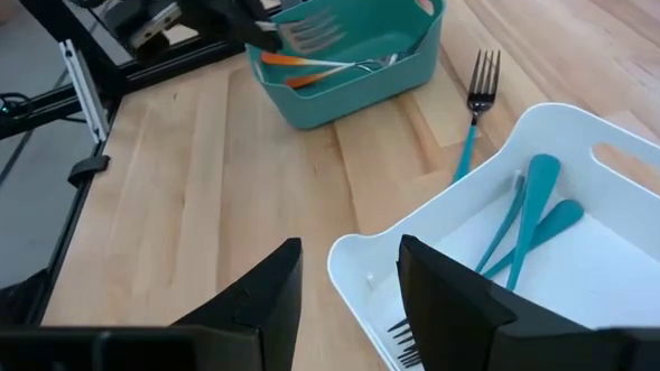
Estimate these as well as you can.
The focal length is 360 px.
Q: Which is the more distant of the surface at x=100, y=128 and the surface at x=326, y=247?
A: the surface at x=100, y=128
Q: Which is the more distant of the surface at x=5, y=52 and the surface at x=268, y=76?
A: the surface at x=5, y=52
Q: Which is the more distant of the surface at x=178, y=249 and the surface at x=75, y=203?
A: the surface at x=75, y=203
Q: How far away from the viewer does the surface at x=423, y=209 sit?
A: roughly 10.0 in
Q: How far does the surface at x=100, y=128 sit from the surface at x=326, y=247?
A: roughly 16.4 in
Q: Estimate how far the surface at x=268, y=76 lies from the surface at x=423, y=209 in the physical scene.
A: roughly 11.2 in
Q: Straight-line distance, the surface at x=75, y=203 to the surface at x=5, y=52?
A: roughly 147.4 in
